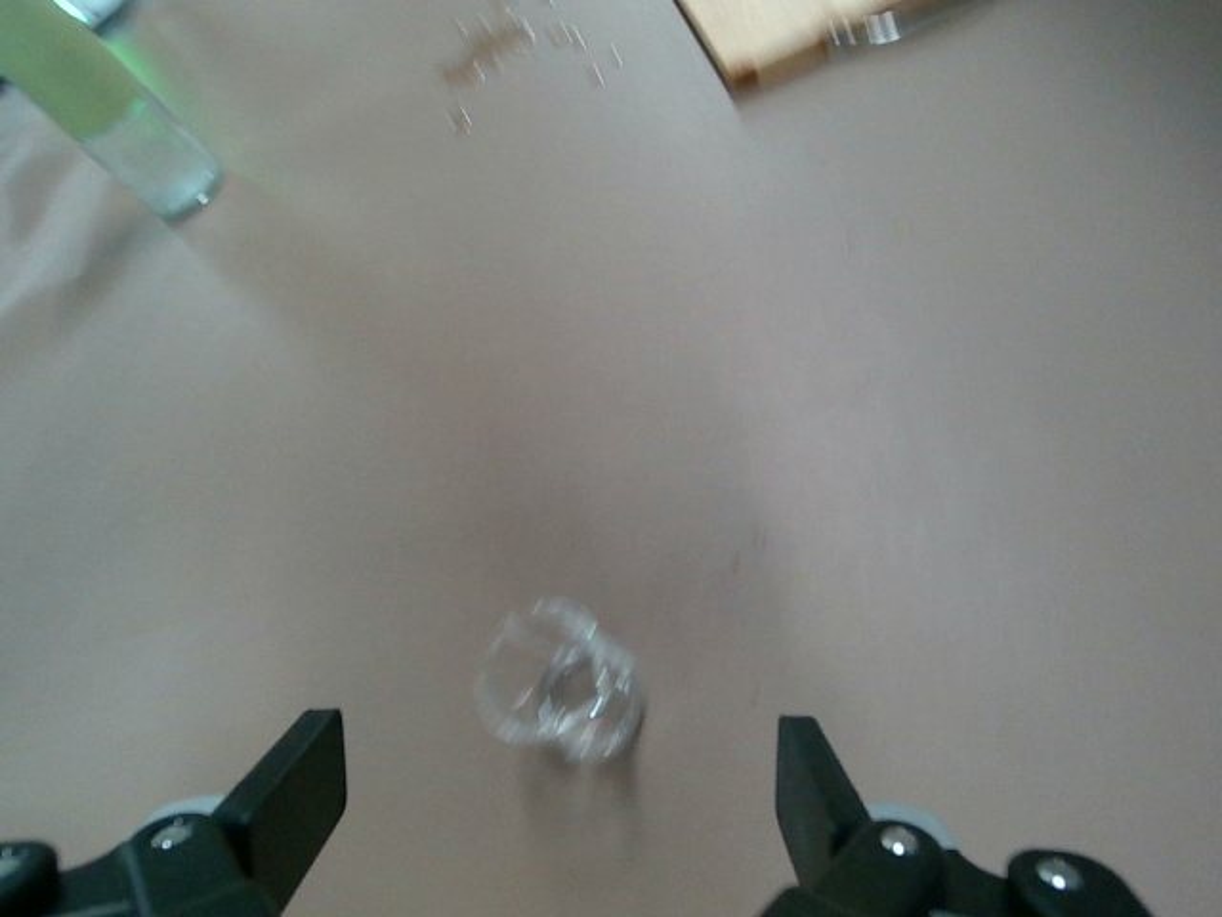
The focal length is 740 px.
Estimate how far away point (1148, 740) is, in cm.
23.7
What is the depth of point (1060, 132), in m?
0.371
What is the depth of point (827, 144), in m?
0.421
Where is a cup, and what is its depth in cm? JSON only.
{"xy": [558, 682], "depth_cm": 30.7}
